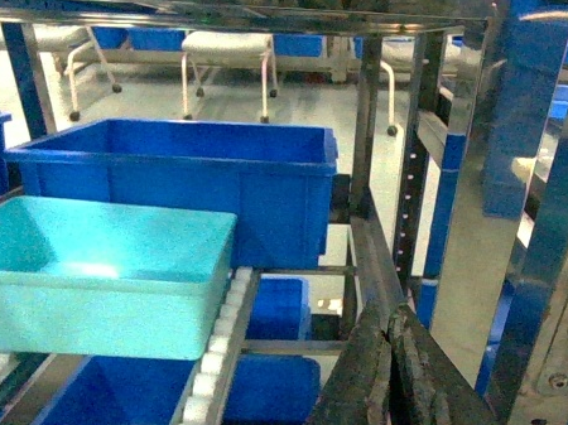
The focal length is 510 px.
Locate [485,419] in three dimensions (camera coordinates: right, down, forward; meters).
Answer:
(0.028, 0.028, 0.067)

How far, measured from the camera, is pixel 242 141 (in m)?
1.085

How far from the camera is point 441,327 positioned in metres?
0.293

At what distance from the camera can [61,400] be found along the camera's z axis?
86.4 cm

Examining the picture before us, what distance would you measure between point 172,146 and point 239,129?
0.480ft

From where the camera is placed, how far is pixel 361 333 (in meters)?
0.085

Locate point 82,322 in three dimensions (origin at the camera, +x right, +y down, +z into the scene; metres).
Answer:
(-0.213, 0.117, 0.570)

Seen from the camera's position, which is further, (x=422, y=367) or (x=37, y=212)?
(x=37, y=212)

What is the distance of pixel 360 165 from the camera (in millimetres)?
994

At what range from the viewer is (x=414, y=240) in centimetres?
108.7

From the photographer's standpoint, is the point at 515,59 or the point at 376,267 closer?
the point at 515,59

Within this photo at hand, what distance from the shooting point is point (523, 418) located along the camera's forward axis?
37.7 centimetres

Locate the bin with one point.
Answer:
[78,278]

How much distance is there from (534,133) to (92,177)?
67.9 centimetres

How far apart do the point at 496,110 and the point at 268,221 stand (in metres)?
0.570

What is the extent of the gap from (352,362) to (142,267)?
2.445 ft

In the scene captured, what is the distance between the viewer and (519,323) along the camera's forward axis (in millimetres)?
359

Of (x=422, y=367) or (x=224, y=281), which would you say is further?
(x=224, y=281)
